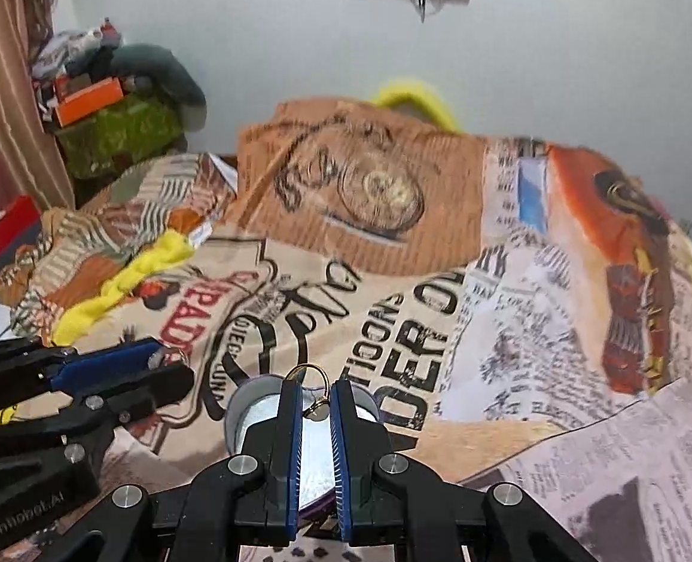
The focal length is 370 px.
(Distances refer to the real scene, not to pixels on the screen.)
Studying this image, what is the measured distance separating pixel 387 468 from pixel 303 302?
0.959 ft

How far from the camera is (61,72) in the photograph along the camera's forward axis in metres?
1.036

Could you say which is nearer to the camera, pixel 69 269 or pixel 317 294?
pixel 317 294

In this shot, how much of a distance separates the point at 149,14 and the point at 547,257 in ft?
5.822

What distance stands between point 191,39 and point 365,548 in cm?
170.8

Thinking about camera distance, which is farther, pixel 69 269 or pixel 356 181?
pixel 69 269

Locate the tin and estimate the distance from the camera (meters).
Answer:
(255, 403), 0.237 meters

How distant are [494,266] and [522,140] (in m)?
0.444

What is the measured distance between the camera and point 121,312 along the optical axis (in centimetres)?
30.6

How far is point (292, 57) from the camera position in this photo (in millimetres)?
1197

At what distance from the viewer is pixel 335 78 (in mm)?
1215

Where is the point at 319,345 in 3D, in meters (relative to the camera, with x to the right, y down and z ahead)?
(-0.021, 0.050, 0.282)

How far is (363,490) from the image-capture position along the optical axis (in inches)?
2.82

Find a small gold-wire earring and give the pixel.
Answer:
(315, 385)

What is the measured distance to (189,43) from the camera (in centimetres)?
123.7

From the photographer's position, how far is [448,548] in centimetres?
5.1

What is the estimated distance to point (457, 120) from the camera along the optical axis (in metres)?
1.184

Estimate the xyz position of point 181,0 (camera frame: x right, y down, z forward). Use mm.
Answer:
(-638, -1188, 1094)

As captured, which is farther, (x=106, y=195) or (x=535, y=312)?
(x=106, y=195)
